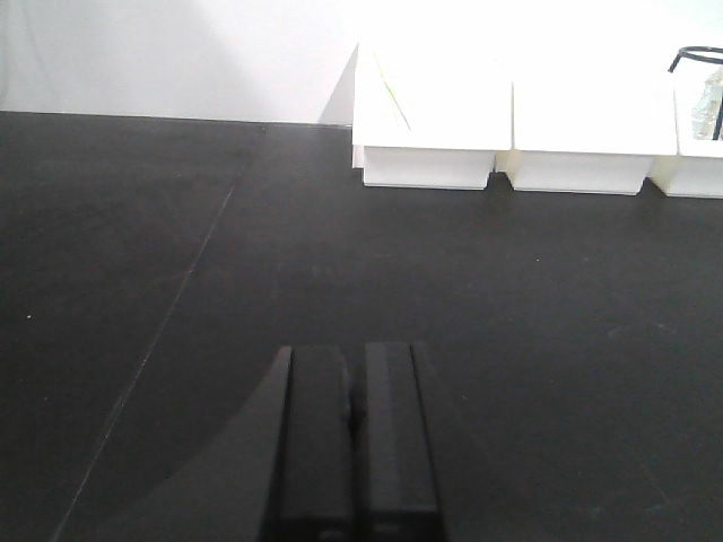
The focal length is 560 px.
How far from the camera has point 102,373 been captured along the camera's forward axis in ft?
1.121

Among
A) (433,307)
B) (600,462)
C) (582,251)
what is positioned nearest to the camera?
(600,462)

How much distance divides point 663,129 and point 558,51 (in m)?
0.218

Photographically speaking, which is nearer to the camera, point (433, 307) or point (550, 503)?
point (550, 503)

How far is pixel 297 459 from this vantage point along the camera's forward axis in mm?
82

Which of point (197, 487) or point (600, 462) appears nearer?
point (197, 487)

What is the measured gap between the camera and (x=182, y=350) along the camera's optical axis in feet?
1.186

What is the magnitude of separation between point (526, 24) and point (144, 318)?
1.915 feet

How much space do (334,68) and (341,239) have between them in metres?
0.335

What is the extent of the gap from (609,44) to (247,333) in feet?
1.989

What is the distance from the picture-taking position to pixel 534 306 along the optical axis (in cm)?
41.3

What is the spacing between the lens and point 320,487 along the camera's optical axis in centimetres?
7.6

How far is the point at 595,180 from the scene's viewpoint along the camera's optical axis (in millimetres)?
577

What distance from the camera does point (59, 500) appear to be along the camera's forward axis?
26.7 cm

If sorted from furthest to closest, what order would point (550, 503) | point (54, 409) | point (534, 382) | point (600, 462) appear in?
1. point (534, 382)
2. point (54, 409)
3. point (600, 462)
4. point (550, 503)

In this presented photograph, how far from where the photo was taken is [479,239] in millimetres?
497

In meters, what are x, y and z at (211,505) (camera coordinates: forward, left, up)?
(0.066, 0.016, -0.030)

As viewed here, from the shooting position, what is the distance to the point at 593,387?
1.122 feet

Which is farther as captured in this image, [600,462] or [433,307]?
[433,307]

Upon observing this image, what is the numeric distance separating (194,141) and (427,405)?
656mm

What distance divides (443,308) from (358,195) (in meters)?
0.199

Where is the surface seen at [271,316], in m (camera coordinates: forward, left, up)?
(0.394, 0.055, -0.048)

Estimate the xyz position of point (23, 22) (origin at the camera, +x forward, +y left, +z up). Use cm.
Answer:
(71.7, 41.7, 29.1)
